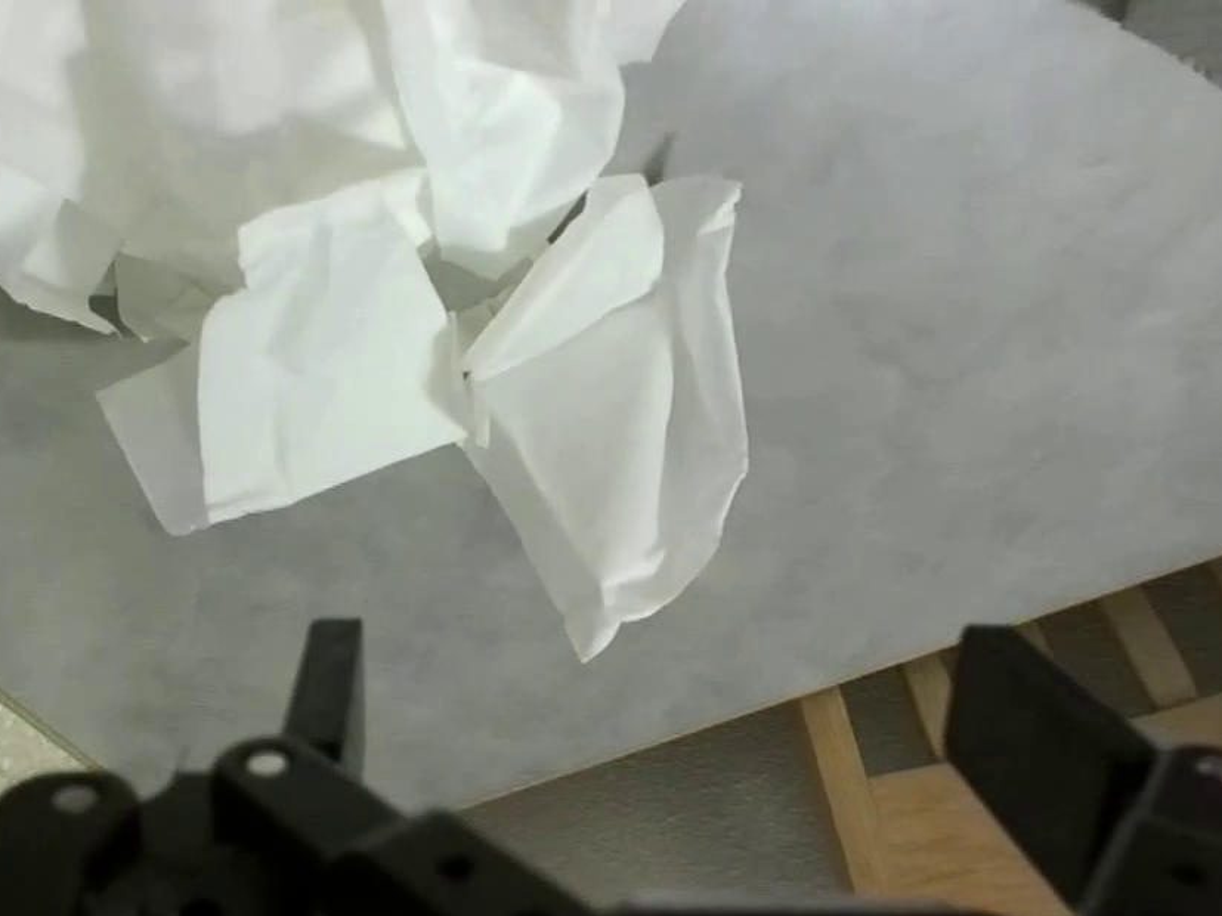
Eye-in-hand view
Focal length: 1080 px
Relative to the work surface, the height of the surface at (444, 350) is 89 mm.
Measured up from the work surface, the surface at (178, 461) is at 114 mm.
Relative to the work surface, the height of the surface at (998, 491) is 0 mm.
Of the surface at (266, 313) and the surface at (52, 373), the surface at (266, 313) is higher.
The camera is 370 mm above the work surface.
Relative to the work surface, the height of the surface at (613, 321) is 86 mm.
